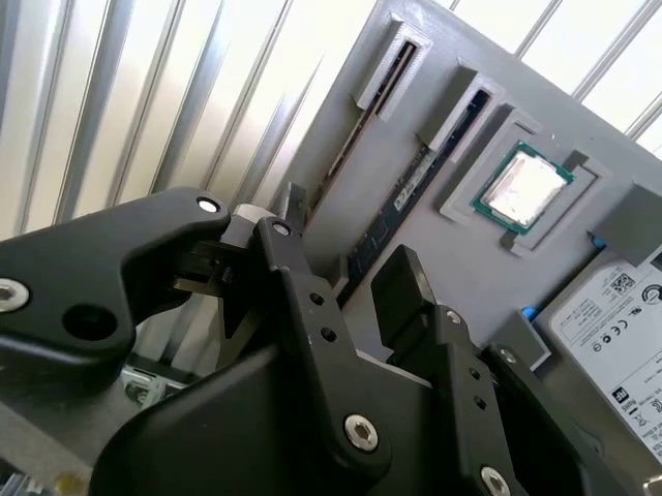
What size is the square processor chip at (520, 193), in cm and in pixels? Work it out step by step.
Actual span ≈ 3.7 cm
Opposite edges: (499, 223), (546, 158)
Span in the image = sqrt((546 - 499)^2 + (223 - 158)^2) = 80 px
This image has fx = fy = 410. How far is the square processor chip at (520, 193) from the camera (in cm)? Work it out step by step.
Depth = focal length * actual span / span in the image = 410 * 3.7 / 80 = 19.0 cm
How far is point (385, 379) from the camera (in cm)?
8.7
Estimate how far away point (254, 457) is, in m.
0.059
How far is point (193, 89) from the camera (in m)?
0.187
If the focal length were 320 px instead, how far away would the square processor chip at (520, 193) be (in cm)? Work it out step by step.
Depth = focal length * actual span / span in the image = 320 * 3.7 / 80 = 14.8 cm
